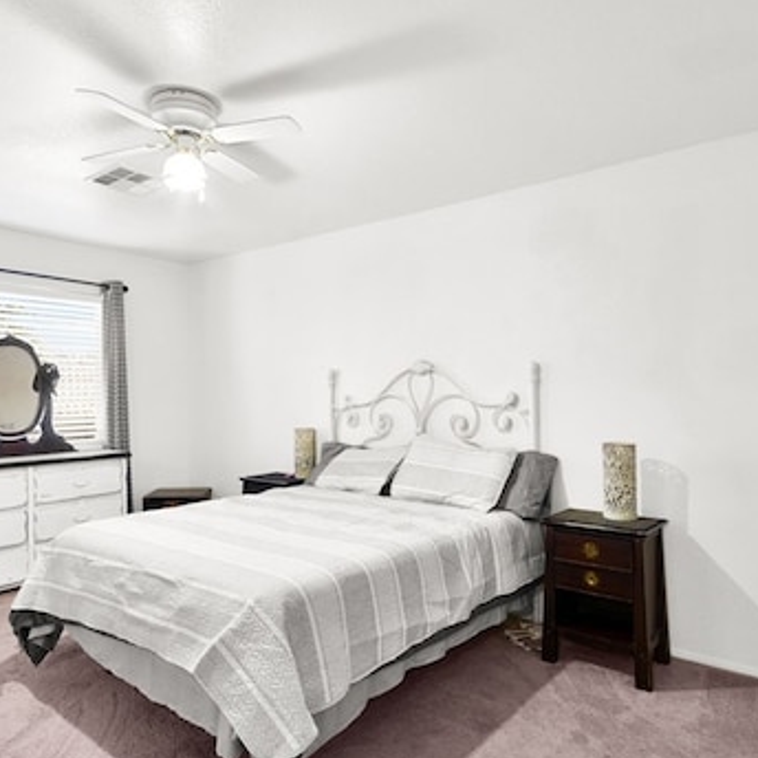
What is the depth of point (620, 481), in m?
3.146
